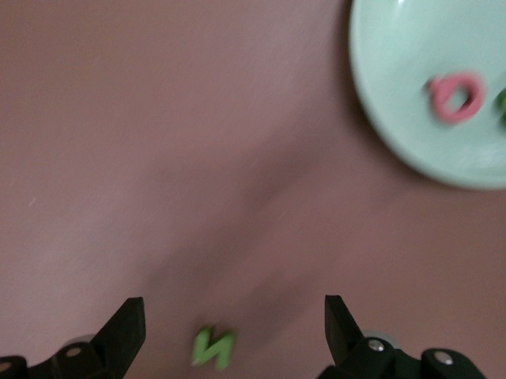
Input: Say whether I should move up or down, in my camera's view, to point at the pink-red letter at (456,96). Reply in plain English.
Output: The gripper should go up.
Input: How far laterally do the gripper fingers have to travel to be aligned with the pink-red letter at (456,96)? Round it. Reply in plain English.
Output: My estimate is 15 cm right.
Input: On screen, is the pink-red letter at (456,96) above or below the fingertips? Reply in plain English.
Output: In the photo, the pink-red letter at (456,96) is above the fingertips.
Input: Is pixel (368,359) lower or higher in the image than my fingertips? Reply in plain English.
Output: Pixel (368,359) is lower in the image.
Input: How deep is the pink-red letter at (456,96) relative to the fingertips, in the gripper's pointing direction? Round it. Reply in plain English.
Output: Around 6 cm to go.
